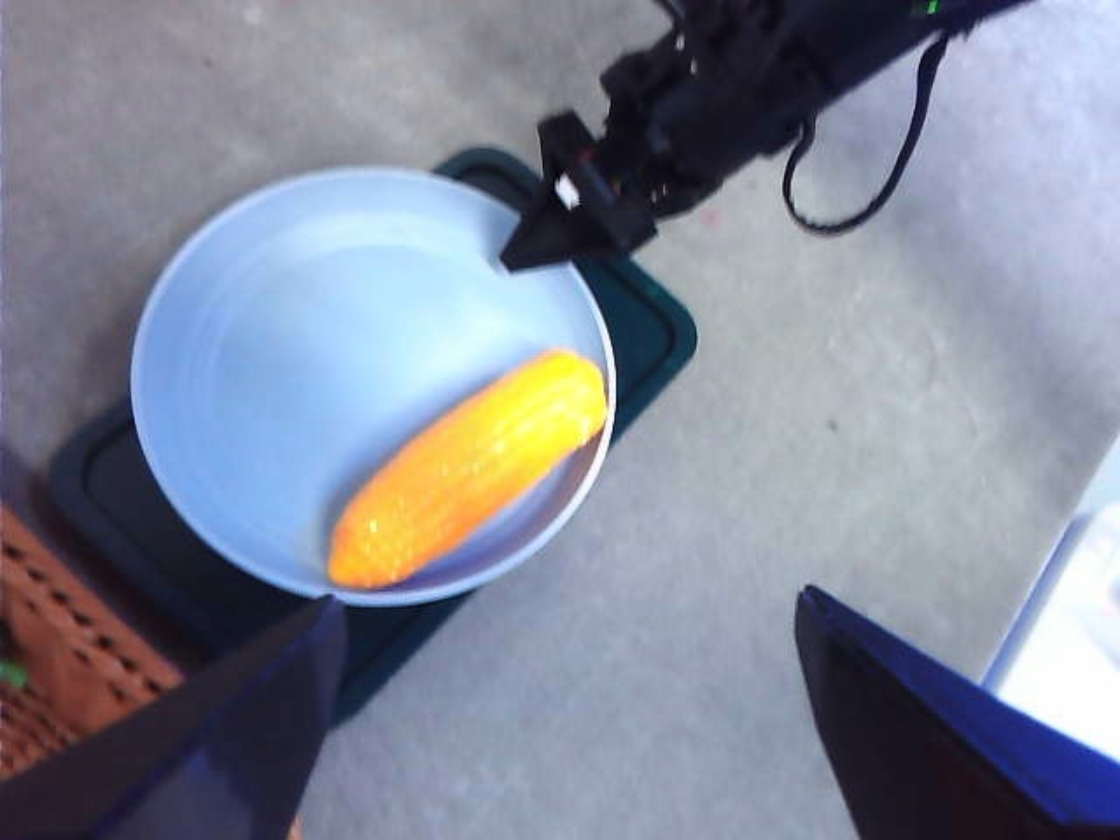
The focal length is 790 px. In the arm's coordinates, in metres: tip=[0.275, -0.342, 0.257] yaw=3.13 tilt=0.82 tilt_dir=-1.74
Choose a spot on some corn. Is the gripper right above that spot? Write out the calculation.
Corn: at (475, 462)
Spot straight below the gripper: (485, 732)
Offset right in the image ≈ -0.012 m
Offset up in the image ≈ 0.098 m
Image right, in the arm's axes = (cos(yaw), sin(yaw)) = (cos(3.13), sin(3.13)) = (-1.000, 0.012)
Image up, in the arm's axes = (-sin(yaw), cos(yaw)) = (-0.012, -1.000)
Move = offset right · image right + offset up · image up = -0.012 · (-1.000, 0.012) + 0.098 · (-0.012, -1.000) = (0.011, -0.098) m
Goal = tip + move = (0.275, -0.342) + (0.011, -0.098) = (0.286, -0.440) m
Distance to move = √(0.011² + (-0.098)²) = 0.099 m
Lined up (within 0.02 m)? 0.099 ≥ 0.02, so no
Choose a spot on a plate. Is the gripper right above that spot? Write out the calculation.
Plate: at (300, 335)
Spot straight below the gripper: (485, 732)
Offset right in the image ≈ -0.094 m
Offset up in the image ≈ 0.170 m
Image right, in the arm's axes = (cos(yaw), sin(yaw)) = (cos(3.13), sin(3.13)) = (-1.000, 0.012)
Image up, in the arm's axes = (-sin(yaw), cos(yaw)) = (-0.012, -1.000)
Move = offset right · image right + offset up · image up = -0.094 · (-1.000, 0.012) + 0.170 · (-0.012, -1.000) = (0.092, -0.171) m
Goal = tip + move = (0.275, -0.342) + (0.092, -0.171) = (0.367, -0.513) m
Distance to move = √(0.092² + (-0.171)²) = 0.194 m
Lined up (within 0.02 m)? 0.194 ≥ 0.02, so no
